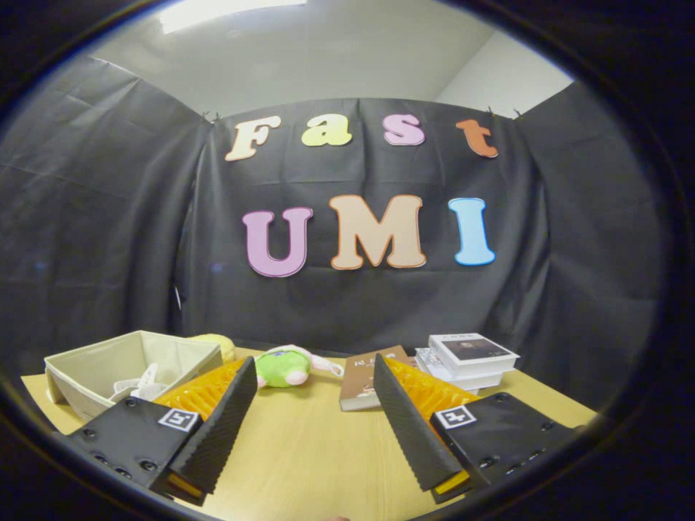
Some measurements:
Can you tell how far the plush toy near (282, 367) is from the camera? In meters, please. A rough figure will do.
0.46
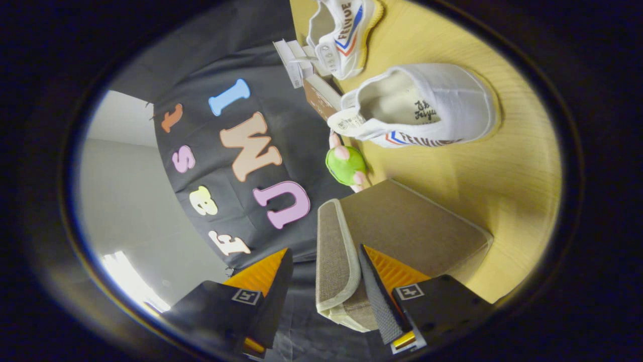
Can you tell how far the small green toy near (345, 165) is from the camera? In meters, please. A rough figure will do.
0.46
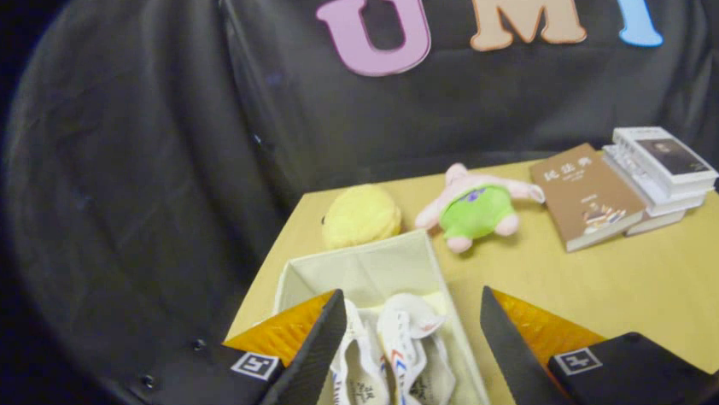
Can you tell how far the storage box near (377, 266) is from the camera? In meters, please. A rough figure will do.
0.37
